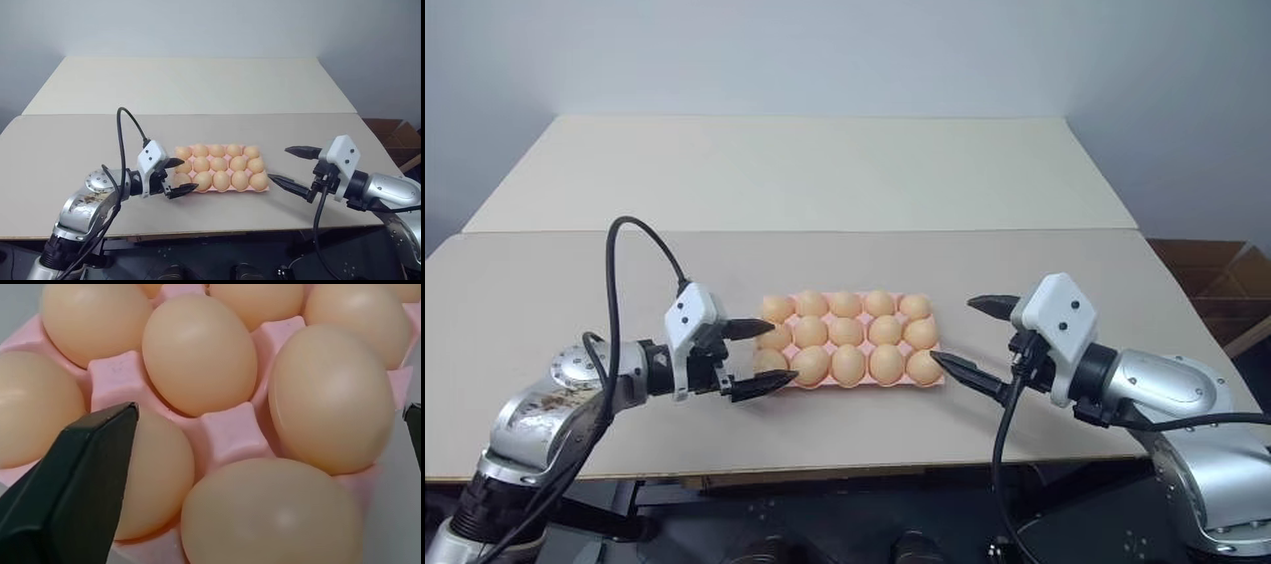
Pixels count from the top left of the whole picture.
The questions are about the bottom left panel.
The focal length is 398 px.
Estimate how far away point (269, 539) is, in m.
0.088
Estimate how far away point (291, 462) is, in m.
0.106
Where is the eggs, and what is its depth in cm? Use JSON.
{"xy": [198, 354], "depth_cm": 12.2}
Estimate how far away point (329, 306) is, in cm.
14.2
